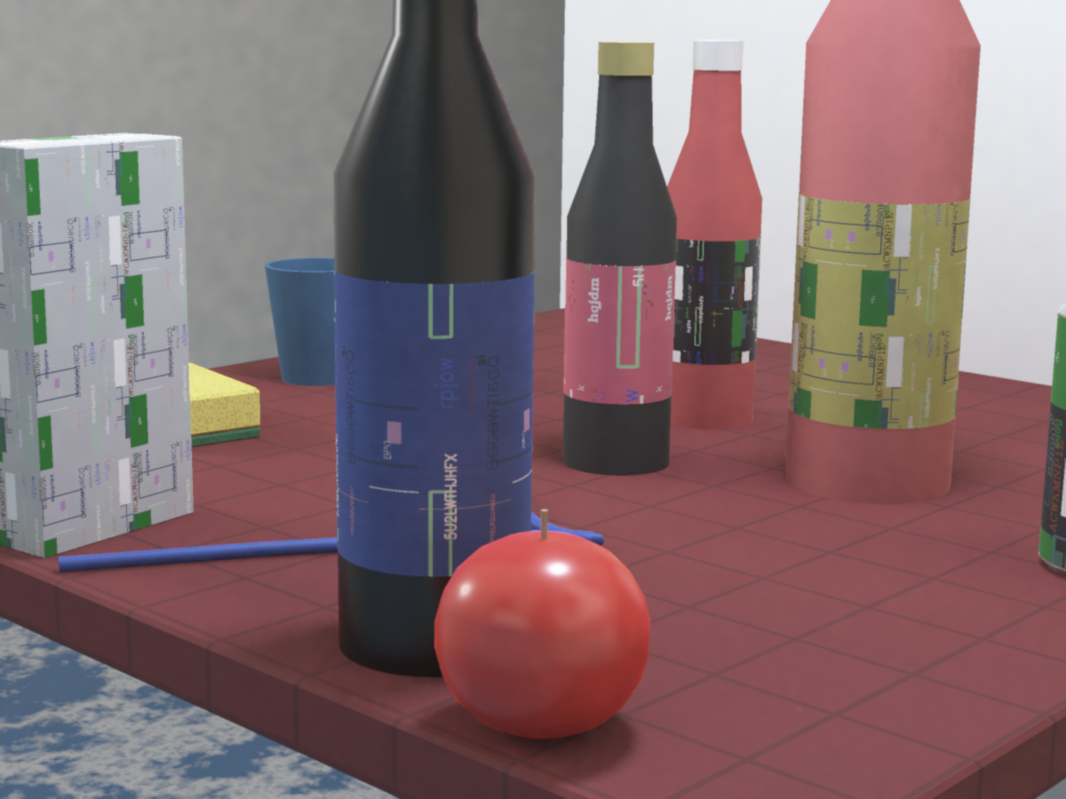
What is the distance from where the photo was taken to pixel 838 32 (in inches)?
33.79

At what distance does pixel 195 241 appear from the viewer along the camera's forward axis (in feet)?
13.071

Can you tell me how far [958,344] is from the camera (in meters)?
0.899

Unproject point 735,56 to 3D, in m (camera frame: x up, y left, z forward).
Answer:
(0.202, -0.120, 1.017)

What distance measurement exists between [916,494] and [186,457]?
373mm

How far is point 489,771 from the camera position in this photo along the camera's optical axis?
0.580m

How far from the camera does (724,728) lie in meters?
0.608

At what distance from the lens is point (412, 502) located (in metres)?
0.637

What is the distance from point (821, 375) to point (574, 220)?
15.5 centimetres

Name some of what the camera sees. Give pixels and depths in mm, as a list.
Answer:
- bottle (620, 282): 916 mm

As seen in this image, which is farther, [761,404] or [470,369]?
[761,404]

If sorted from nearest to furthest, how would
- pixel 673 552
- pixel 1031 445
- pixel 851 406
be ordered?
1. pixel 673 552
2. pixel 851 406
3. pixel 1031 445

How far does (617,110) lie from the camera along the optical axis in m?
0.912

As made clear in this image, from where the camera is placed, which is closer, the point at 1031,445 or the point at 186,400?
the point at 186,400

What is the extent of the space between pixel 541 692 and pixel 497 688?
0.015m

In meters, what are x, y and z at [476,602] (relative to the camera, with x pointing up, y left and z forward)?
(-0.068, 0.019, 0.574)

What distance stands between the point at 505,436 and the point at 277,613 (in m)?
0.143

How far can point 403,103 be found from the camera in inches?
24.32
